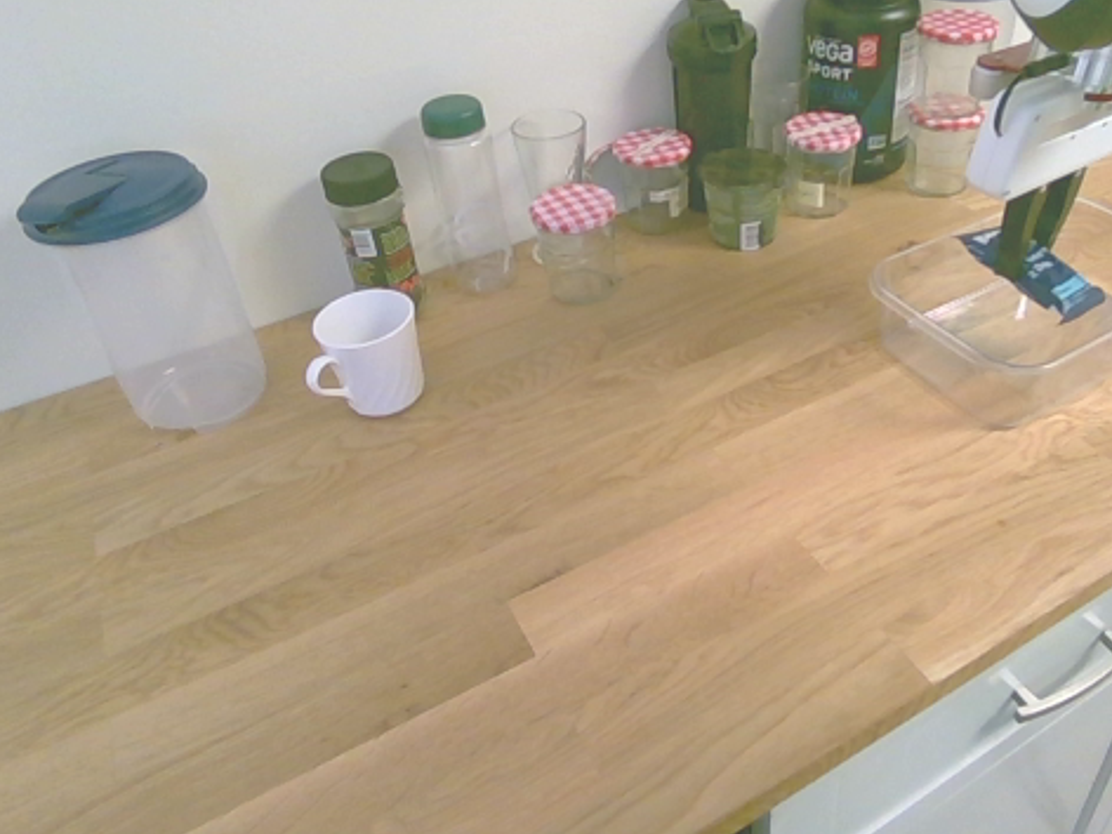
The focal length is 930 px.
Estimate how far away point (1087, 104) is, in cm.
66.4
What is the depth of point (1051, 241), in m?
0.764
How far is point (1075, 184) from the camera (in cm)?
73.9
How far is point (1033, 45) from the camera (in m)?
0.671
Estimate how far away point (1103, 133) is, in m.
0.708
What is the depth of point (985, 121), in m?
0.651
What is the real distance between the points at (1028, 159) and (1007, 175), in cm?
2.2
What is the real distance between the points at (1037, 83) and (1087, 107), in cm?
5.8
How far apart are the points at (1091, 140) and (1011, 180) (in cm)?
10.0
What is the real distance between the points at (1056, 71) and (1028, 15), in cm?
12.1
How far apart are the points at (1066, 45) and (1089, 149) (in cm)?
19.5
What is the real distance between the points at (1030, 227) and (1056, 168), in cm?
5.5
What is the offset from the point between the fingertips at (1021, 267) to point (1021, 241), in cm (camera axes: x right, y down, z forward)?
-1.6, -1.8, -3.8
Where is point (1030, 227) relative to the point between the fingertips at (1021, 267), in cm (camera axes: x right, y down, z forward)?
-1.4, -2.7, -5.2
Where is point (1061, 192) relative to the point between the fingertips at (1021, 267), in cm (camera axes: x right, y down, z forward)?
1.6, -5.7, -3.9
